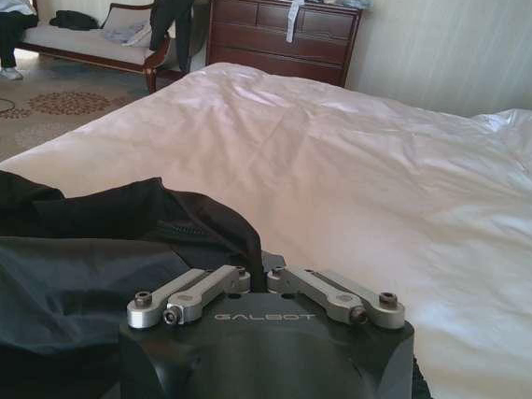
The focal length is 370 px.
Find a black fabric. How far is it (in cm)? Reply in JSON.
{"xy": [67, 20], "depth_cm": 356.8}
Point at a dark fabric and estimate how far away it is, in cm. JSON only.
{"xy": [9, 25], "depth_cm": 306.2}
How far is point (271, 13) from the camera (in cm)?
278.3
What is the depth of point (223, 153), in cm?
77.5
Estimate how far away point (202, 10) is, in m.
3.004
